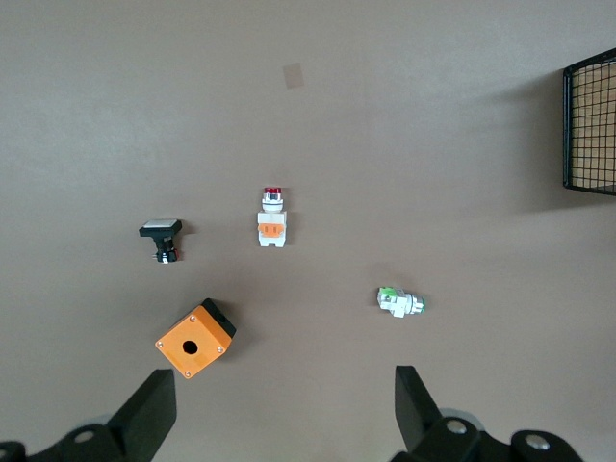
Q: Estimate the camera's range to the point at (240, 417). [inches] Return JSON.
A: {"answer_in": 24.4}
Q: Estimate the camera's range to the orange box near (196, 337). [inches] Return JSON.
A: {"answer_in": 20.4}
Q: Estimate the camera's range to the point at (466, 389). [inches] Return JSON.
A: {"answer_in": 23.0}
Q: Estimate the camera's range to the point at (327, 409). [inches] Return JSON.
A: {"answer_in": 23.9}
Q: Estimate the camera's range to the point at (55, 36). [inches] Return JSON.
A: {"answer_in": 19.7}
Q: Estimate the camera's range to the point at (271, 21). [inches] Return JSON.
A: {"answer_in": 19.0}
